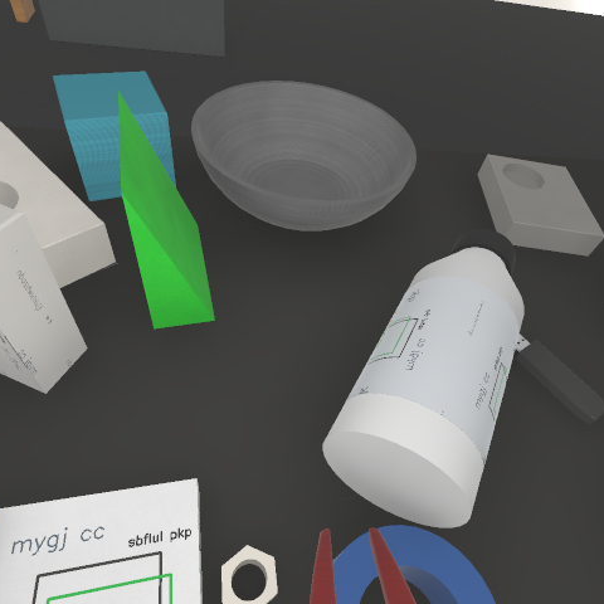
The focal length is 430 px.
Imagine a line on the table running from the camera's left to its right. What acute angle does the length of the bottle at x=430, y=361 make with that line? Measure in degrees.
60°

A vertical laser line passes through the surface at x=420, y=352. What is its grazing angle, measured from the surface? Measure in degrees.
66°

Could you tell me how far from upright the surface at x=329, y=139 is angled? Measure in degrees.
41°

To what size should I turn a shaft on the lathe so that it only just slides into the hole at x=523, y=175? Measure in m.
0.03 m

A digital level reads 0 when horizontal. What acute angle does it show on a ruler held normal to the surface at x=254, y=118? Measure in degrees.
31°

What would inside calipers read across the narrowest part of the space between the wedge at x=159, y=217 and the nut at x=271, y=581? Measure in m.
0.09 m

